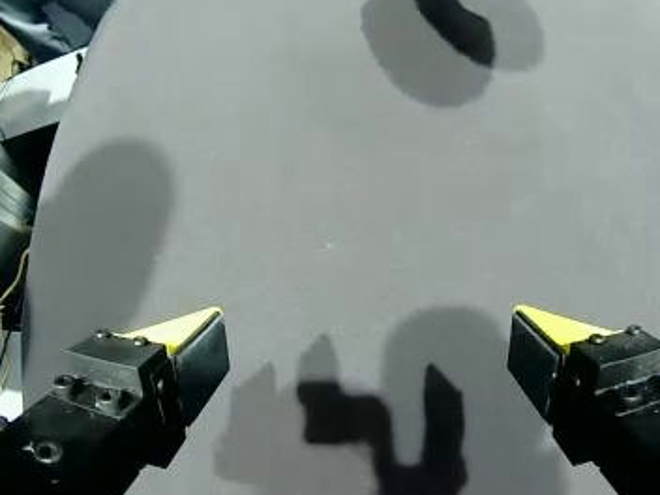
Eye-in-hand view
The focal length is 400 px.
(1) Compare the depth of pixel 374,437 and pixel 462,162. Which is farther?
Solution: Pixel 462,162, I'd say.
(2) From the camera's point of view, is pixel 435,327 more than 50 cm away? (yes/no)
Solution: No
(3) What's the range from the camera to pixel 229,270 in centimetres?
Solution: It's about 24.8 cm away.
